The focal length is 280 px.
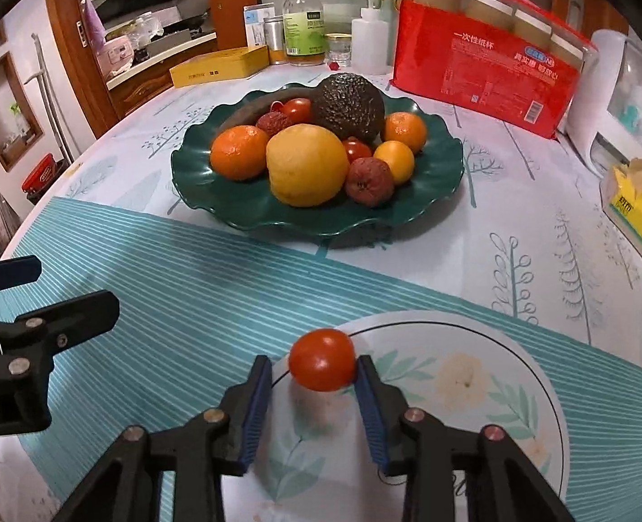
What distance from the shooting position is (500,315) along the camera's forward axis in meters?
0.137

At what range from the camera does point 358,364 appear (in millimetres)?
109

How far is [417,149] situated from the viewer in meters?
0.202

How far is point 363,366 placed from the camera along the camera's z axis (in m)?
0.104

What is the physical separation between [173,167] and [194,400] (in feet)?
0.551

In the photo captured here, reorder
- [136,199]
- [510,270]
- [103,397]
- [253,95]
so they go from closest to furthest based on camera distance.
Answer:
[103,397]
[510,270]
[136,199]
[253,95]

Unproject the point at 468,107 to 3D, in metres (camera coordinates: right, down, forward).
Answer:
(0.213, -0.230, 0.315)

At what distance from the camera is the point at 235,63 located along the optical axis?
376 mm

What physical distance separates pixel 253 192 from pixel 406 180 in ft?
0.353

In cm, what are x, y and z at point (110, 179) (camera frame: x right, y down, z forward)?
(-23.7, -10.1, 23.7)

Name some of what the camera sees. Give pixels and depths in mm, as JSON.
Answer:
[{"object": "white floral plate", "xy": [469, 386], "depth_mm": 115}, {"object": "cherry tomato", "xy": [322, 360], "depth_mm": 105}, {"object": "yellow citrus", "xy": [306, 163], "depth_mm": 149}, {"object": "dark green wavy plate", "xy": [239, 201], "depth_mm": 180}]

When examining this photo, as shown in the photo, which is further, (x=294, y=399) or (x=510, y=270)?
(x=510, y=270)

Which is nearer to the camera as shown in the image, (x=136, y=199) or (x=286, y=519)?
(x=286, y=519)

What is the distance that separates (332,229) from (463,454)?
11.9cm

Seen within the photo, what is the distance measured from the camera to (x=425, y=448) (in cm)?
5.7

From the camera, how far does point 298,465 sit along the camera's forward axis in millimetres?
96

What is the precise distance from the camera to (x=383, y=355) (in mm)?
127

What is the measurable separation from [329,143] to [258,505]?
19.2 centimetres
